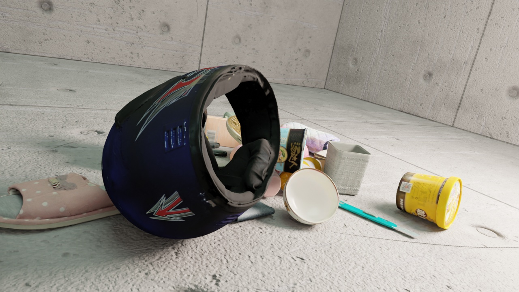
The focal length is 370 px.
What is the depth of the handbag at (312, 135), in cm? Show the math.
Edges: (285, 123), (338, 141)
Actual span across the line of sight ≈ 19.5 cm
Apparent span = sqrt((338 - 285)^2 + (141 - 123)^2) = 56 px
Distance from the camera = focal length * actual span / apparent span = 370 * 19.5 / 56 = 128.8 cm
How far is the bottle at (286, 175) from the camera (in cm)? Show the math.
Edges: (280, 180), (319, 160)
Actual span across the line of sight ≈ 11.0 cm
Apparent span = sqrt((319 - 280)^2 + (180 - 160)^2) = 44 px
Distance from the camera = focal length * actual span / apparent span = 370 * 11.0 / 44 = 92.5 cm
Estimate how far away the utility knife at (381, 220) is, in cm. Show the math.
Edges: (338, 203), (417, 236)
Actual span across the line of sight ≈ 18.7 cm
Apparent span = sqrt((417 - 338)^2 + (236 - 203)^2) = 86 px
Distance from the camera = focal length * actual span / apparent span = 370 * 18.7 / 86 = 80.5 cm
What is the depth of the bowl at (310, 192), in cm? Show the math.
Edges: (310, 168), (310, 224)
Actual span across the line of sight ≈ 11.4 cm
Apparent span = 224 - 168 = 56 px
Distance from the camera = focal length * actual span / apparent span = 370 * 11.4 / 56 = 75.3 cm
